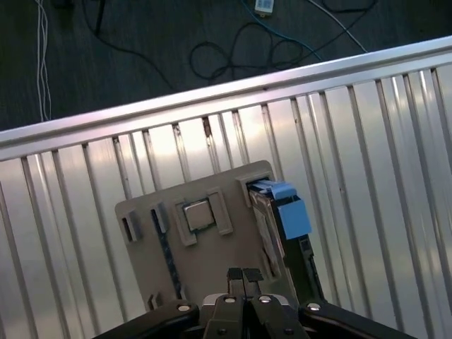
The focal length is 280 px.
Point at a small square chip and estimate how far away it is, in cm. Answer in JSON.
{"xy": [198, 214], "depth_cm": 35.0}
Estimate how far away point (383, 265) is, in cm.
37.8
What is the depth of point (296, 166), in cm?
37.3
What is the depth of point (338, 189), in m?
0.376
